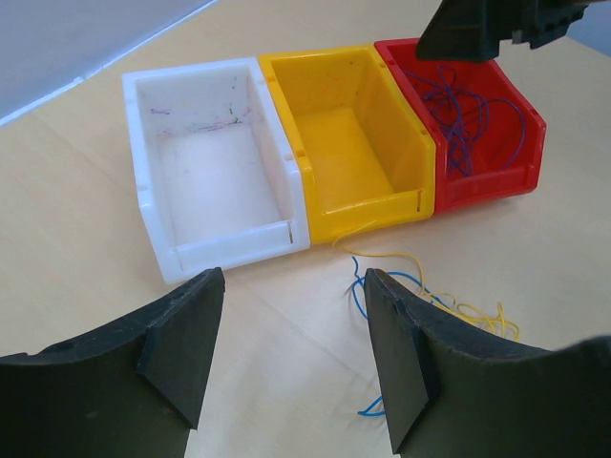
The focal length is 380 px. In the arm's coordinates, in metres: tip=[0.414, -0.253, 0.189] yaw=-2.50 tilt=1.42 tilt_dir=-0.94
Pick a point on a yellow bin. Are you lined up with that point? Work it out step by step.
Yellow bin: pixel (364, 150)
Spot straight below the gripper: (284, 365)
Gap right in the image ~ 0.079 m
Gap up in the image ~ 0.224 m
Image right, in the arm's axes = (cos(yaw), sin(yaw)) = (cos(-2.50), sin(-2.50)) = (-0.801, -0.598)
Image up, in the arm's axes = (-sin(yaw), cos(yaw)) = (0.598, -0.801)
Move = gap right * image right + gap up * image up = 0.079 * (-0.801, -0.598) + 0.224 * (0.598, -0.801) = (0.071, -0.227) m
Goal = tip + move = (0.414, -0.253) + (0.071, -0.227) = (0.485, -0.480) m
Length of the move = sqrt(0.071**2 + (-0.227)**2) = 0.238 m
Lined up (within 0.02 m)? 0.238 >= 0.02, so no
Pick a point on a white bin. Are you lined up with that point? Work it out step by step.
White bin: pixel (220, 188)
Spot straight below the gripper: (284, 365)
Gap right in the image ~ -0.069 m
Gap up in the image ~ 0.164 m
Image right, in the arm's axes = (cos(yaw), sin(yaw)) = (cos(-2.50), sin(-2.50)) = (-0.801, -0.598)
Image up, in the arm's axes = (-sin(yaw), cos(yaw)) = (0.598, -0.801)
Move = gap right * image right + gap up * image up = -0.069 * (-0.801, -0.598) + 0.164 * (0.598, -0.801) = (0.153, -0.090) m
Goal = tip + move = (0.414, -0.253) + (0.153, -0.090) = (0.567, -0.343) m
Length of the move = sqrt(0.153**2 + (-0.090)**2) = 0.178 m
Lined up (within 0.02 m)? 0.178 >= 0.02, so no
